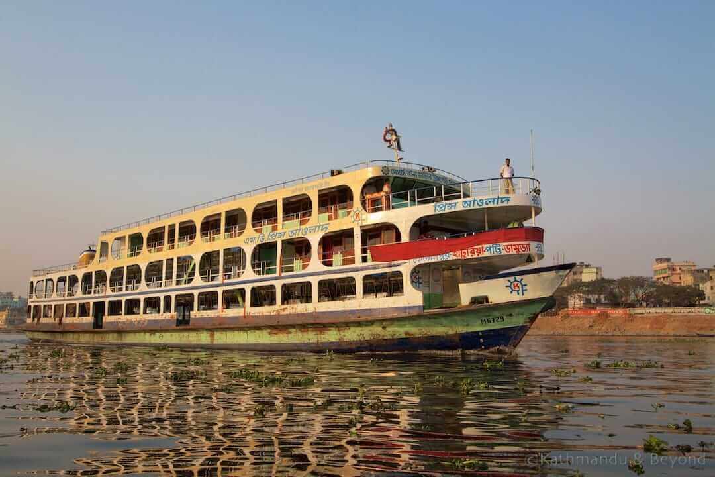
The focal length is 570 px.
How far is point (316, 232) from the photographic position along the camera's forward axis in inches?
925

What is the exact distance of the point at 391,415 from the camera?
9.32m

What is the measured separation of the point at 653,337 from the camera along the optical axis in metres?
52.0

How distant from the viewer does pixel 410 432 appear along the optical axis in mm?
8039

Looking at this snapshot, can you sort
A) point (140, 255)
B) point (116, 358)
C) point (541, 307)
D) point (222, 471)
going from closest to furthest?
point (222, 471) < point (541, 307) < point (116, 358) < point (140, 255)

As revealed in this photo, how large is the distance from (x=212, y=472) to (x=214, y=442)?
1.35 m

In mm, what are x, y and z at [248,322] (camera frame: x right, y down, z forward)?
(-4920, 3783, 25609)

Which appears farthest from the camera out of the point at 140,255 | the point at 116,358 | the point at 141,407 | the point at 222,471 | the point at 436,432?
the point at 140,255

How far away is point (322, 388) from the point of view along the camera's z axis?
1256cm

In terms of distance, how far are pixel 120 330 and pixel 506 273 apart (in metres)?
23.3

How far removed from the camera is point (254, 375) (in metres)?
15.0

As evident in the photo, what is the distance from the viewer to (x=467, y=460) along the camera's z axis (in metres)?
6.52

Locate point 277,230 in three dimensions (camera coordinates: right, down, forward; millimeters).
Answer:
(-3583, -339, 25250)

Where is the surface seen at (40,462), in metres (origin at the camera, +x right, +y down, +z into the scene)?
(-3.76, 2.65, 6.71)

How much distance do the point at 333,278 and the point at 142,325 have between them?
14.3 meters

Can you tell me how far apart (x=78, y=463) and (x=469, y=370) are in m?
11.3

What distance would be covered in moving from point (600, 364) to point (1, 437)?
1722cm

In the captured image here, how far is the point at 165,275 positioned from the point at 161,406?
21.7 meters

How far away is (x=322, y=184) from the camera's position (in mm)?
23859

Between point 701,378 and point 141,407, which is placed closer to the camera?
point 141,407

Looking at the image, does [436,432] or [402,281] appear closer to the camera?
[436,432]

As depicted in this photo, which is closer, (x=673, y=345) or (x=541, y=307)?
(x=541, y=307)

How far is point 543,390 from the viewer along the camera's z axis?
12.0 metres
